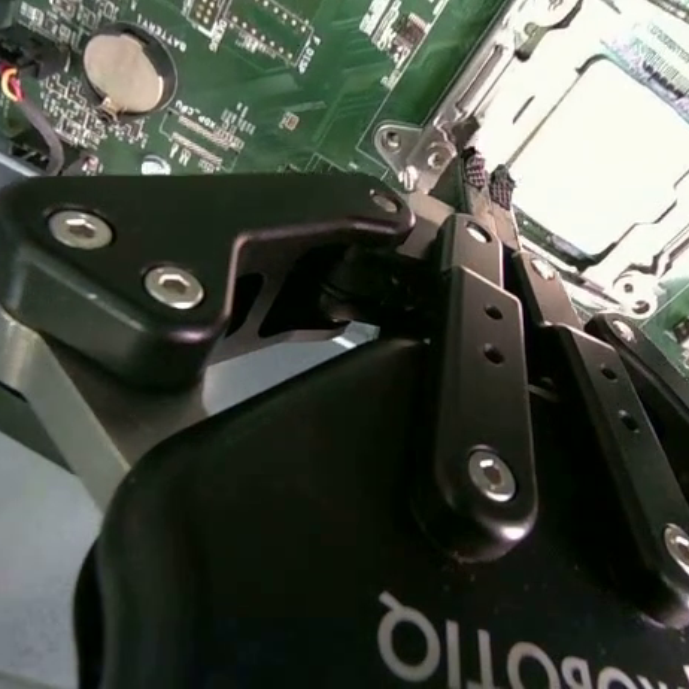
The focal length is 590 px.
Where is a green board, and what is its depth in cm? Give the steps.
Position in the image: (294, 63)
Edges: (57, 74), (455, 74)
Size in pixels = 455 − 57 = 398 px
Physical size ≈ 10.6 cm
Depth = focal length × physical size ÷ size in pixels = 590 × 10.6 ÷ 398 = 15.7 cm
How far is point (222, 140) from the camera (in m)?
0.165
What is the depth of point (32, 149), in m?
0.161
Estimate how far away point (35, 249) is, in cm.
6.9
